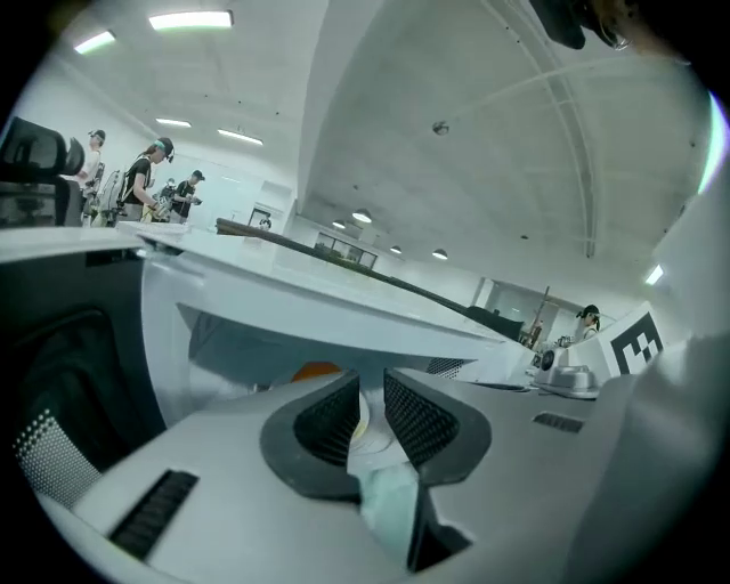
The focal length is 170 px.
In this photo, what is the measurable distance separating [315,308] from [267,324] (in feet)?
0.092

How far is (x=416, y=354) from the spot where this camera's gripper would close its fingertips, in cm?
4.0

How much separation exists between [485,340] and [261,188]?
508.2 cm

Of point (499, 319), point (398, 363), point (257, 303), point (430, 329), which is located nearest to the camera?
point (257, 303)

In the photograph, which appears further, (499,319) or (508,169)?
(508,169)

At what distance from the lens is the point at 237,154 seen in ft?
9.167

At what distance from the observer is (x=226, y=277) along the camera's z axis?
71mm

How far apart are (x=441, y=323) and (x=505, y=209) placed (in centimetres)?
387.4

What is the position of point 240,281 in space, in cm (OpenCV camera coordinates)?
(-6.3, -0.4, 7.4)

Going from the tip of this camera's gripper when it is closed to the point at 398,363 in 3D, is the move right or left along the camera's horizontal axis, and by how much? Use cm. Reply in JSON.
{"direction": "right", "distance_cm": 5.2}

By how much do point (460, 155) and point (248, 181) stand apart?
4462 millimetres

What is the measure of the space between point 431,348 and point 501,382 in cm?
14.8

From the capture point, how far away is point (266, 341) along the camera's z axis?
0.325 metres

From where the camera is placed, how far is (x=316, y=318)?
0.094 metres

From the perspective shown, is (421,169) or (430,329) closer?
(430,329)

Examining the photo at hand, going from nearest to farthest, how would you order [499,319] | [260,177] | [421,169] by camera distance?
[499,319], [421,169], [260,177]

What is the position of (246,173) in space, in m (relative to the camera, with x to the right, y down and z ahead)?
(-2.863, -2.750, 3.160)

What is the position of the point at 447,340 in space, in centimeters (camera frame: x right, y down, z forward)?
(7.2, 4.6, 14.2)

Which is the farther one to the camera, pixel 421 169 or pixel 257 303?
pixel 421 169

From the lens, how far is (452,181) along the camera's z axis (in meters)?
2.608

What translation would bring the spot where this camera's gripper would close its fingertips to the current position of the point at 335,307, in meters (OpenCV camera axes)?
(-0.026, -0.043, -0.014)

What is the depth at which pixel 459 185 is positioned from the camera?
260.7 centimetres

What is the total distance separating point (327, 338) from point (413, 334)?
0.063 metres

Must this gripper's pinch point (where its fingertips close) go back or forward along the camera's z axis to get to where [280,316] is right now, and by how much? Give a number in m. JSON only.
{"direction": "back", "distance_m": 0.023}

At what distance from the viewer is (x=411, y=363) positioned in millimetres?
278

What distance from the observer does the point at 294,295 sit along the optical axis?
86mm

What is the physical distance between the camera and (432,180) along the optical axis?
108.86 inches
